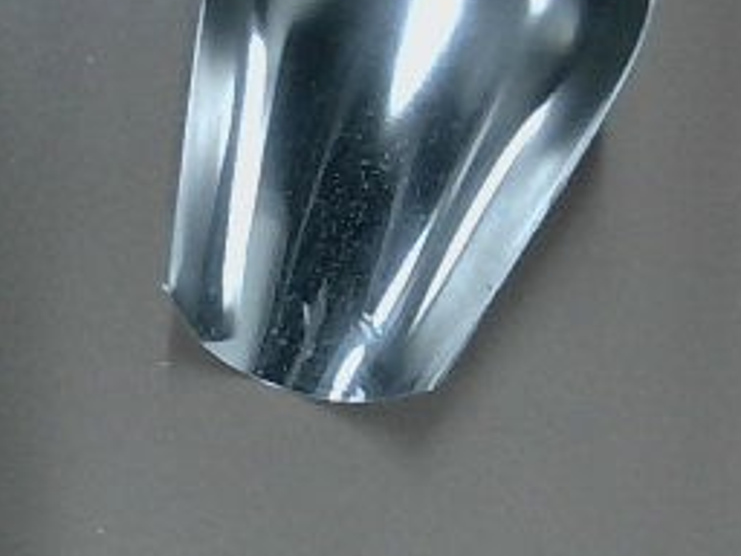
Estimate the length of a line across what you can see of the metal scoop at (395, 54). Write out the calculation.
Real size ≈ 9.6 cm
Opposite edges: (204, 19), (614, 95)
Apparent size = √((614 − 204)² + (95 − 19)²) = 417 px
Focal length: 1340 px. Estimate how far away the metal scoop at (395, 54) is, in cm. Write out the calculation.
Depth = focal length × real size ÷ apparent size = 1340 × 9.6 ÷ 417 = 30.8 cm
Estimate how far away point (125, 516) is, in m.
0.332
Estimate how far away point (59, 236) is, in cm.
33.0
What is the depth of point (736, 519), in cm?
33.3
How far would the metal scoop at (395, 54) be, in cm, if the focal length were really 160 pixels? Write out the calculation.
Depth = focal length × real size ÷ apparent size = 160 × 9.6 ÷ 417 = 3.7 cm
